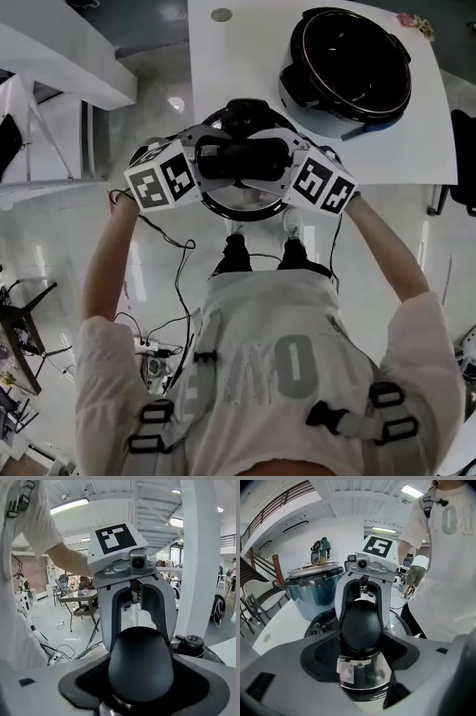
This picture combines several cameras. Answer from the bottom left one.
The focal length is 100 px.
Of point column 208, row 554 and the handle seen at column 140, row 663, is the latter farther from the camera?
no

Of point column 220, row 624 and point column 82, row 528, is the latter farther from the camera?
yes

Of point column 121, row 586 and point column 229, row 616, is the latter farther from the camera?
yes

